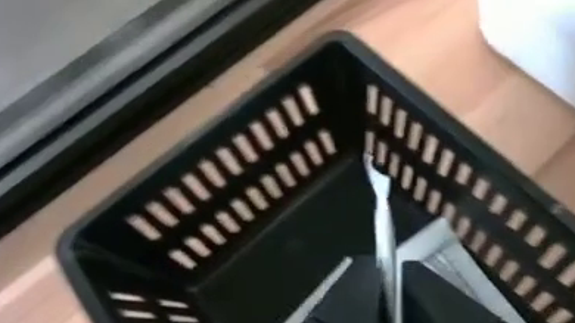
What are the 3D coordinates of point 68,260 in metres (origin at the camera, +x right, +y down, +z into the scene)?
(-0.061, 0.028, 0.141)

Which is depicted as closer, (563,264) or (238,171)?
(563,264)

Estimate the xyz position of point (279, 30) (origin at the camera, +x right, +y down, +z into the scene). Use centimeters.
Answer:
(-0.3, -6.2, 23.6)

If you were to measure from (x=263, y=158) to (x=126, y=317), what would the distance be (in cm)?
6.7

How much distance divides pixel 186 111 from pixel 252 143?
0.240 feet

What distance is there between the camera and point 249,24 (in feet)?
0.737

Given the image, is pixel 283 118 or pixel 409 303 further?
pixel 283 118

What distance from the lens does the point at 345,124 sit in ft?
0.585

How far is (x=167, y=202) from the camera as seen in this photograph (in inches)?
6.19

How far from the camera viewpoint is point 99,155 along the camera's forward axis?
219mm

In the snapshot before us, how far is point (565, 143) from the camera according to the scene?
0.579ft

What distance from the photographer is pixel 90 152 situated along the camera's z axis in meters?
0.216

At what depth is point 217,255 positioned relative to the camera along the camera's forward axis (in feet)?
0.594

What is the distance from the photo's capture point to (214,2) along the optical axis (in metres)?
0.232

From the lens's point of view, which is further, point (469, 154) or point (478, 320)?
point (469, 154)

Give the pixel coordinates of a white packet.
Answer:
(382,245)

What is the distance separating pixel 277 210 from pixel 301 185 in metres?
0.013

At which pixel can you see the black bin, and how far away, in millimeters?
[244,207], 177 millimeters

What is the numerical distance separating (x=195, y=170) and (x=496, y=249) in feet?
0.326
